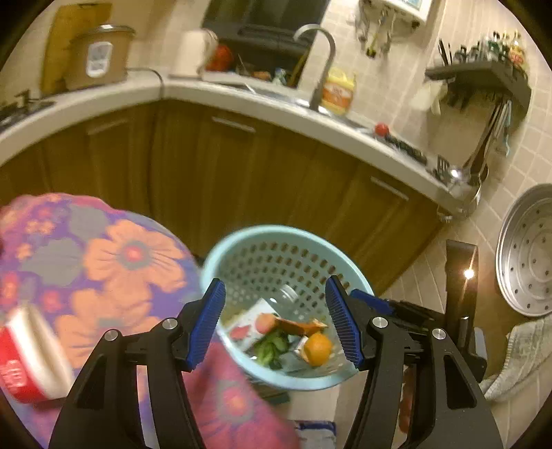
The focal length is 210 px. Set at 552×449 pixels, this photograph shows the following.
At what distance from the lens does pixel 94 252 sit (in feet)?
0.527

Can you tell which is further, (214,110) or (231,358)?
(214,110)

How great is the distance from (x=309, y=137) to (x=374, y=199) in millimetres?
266

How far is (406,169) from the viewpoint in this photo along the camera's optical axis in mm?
496

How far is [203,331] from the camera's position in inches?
3.14

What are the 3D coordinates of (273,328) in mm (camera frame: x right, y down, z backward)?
(-5, 186, -366)

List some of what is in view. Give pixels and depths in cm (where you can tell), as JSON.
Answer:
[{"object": "printed wrapper", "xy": [246, 322], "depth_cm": 37.4}, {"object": "floral-clothed table", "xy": [114, 263], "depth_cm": 16.4}, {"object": "pale blue perforated basket", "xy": [242, 242], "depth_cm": 33.0}, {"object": "red cup", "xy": [24, 363]}]

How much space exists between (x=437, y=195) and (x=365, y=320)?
0.631 meters

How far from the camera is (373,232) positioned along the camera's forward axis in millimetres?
657

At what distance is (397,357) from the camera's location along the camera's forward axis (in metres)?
0.054

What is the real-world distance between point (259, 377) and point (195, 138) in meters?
0.674

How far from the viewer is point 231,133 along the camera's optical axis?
58.4 centimetres

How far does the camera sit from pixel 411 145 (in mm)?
790

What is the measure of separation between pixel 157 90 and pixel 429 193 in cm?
87.8

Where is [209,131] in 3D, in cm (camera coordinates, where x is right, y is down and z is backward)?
(-20.7, -30.3, -59.4)

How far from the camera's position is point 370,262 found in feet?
2.403

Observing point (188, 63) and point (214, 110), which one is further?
point (188, 63)

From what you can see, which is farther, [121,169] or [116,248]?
[121,169]
